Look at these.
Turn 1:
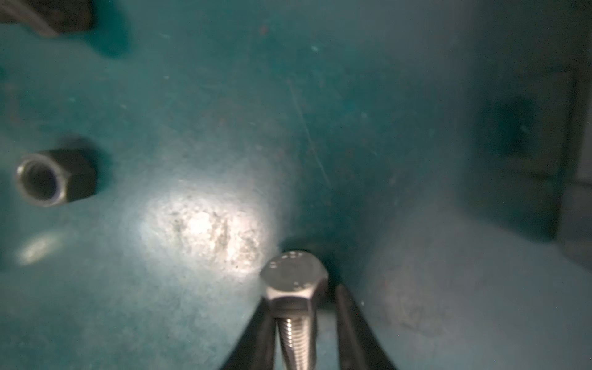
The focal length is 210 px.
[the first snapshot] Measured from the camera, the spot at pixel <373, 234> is 3.5 in away.
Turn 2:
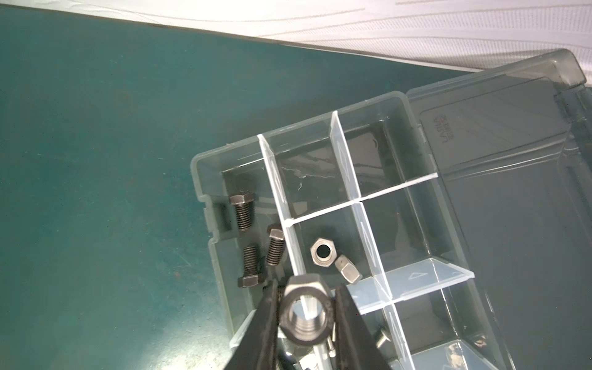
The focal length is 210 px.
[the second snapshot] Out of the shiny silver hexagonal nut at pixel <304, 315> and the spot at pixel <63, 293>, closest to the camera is the shiny silver hexagonal nut at pixel <304, 315>.
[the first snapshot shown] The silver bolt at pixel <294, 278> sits 3.1 in from the camera.
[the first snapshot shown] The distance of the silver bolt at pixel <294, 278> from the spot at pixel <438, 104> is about 3.3 in.
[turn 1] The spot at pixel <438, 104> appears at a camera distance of 3.1 in.
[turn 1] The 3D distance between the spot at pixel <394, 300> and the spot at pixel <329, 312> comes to 1.2 in.
